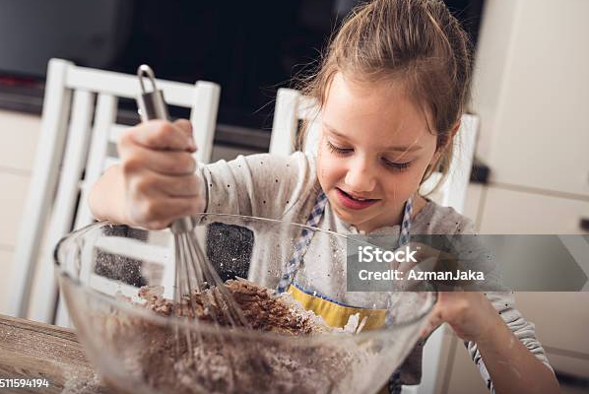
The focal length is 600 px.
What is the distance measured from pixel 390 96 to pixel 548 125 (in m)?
0.91

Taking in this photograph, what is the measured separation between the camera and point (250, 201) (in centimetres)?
79

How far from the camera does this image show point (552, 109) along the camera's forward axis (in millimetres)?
1385

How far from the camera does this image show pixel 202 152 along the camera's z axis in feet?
2.99

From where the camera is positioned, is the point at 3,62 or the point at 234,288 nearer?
the point at 234,288

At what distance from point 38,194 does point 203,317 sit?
21.7 inches

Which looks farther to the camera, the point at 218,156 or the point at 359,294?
the point at 218,156

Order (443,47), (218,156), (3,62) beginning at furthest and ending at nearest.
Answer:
1. (3,62)
2. (218,156)
3. (443,47)

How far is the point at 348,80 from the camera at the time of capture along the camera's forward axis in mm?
642

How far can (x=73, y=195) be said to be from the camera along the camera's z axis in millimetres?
958

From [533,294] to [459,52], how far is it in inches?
36.8

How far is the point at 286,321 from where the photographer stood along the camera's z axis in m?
0.54

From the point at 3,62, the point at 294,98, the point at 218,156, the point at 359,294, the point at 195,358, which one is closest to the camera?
the point at 195,358

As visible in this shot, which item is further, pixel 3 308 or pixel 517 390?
pixel 3 308

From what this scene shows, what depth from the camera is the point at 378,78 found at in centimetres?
63

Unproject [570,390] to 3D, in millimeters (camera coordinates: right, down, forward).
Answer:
(671, 470, 1463)

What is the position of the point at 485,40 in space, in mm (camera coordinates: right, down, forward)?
(527, -432, 1665)

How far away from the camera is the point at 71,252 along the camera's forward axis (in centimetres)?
42

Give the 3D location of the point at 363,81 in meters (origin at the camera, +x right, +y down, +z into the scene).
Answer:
(0.07, -0.12, 0.63)

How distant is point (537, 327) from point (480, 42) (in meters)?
0.79

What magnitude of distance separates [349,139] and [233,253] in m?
0.17

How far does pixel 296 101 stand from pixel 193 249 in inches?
18.0

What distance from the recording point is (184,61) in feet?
6.22
